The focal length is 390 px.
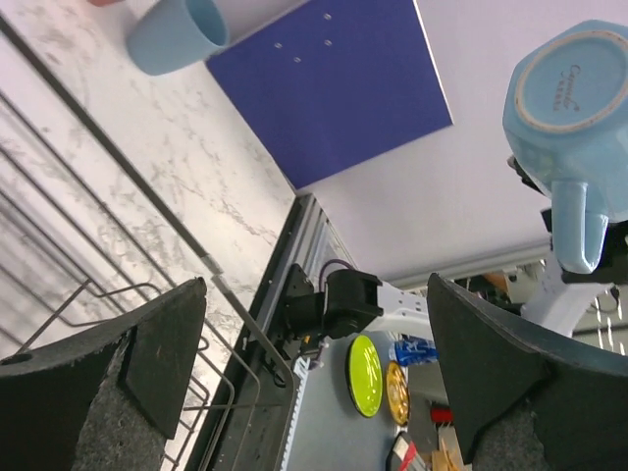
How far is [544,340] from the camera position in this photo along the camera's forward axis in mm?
83

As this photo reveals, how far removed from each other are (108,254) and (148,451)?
313 mm

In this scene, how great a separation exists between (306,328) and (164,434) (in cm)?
47.3

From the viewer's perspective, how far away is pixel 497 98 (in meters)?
0.64

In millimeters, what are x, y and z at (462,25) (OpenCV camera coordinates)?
(215, -318, 572)

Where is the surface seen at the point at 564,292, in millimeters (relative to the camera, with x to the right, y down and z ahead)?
(294, 67, 457)

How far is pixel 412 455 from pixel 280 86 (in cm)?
80.5

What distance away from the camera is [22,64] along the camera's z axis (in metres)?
0.34

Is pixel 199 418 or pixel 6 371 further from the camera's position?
pixel 199 418

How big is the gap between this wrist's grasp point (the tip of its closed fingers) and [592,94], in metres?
0.14

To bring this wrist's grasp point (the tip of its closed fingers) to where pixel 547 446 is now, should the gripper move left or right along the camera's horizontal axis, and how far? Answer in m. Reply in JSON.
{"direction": "right", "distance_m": 0.044}

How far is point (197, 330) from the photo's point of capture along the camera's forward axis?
0.453 feet

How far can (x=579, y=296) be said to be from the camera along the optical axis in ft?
1.48

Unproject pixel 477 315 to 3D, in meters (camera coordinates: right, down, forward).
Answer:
(0.041, 0.021, 0.101)

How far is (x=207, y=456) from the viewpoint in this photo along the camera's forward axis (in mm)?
404

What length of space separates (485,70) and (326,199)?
0.38m

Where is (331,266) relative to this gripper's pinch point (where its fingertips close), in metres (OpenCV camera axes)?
(0.026, 0.043, 0.657)

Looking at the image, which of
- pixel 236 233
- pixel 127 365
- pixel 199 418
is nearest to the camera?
pixel 127 365

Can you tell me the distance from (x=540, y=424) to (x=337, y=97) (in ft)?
2.01

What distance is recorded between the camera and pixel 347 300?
52.3 cm

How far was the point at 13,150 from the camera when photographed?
0.31m

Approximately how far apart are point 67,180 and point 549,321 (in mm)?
574

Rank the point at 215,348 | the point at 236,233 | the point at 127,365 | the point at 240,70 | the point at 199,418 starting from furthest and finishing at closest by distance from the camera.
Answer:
1. the point at 240,70
2. the point at 236,233
3. the point at 215,348
4. the point at 199,418
5. the point at 127,365

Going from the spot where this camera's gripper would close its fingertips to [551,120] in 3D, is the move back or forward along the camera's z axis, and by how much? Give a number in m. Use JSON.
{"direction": "forward", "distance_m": 0.022}

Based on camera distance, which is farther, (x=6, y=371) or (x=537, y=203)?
(x=537, y=203)

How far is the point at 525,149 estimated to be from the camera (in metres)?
0.19

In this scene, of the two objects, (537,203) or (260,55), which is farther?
(537,203)
